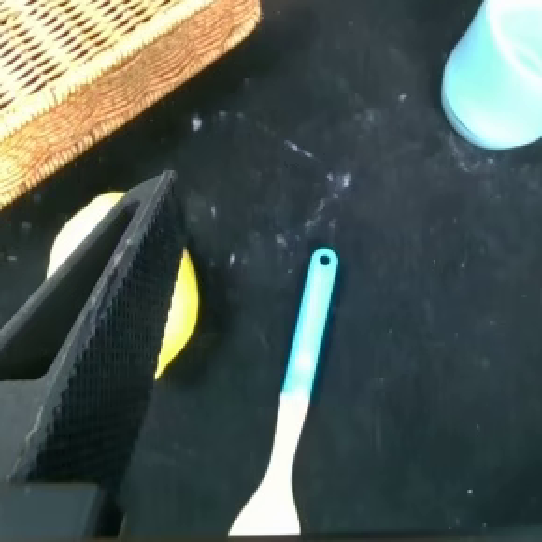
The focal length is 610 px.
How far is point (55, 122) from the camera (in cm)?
27.9
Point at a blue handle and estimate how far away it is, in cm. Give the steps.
Position in the image: (322, 270)
Endpoints: (296, 396), (327, 249)
Size in the image = √((327 − 296)² + (396 − 249)²) = 150 px
Real size ≈ 7.6 cm
Depth = focal length × real size / size in the image = 610 × 7.6 / 150 = 30.9 cm
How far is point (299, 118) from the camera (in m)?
0.358
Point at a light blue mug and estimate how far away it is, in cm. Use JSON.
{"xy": [501, 77], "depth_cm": 30.5}
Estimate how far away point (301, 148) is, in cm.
35.3
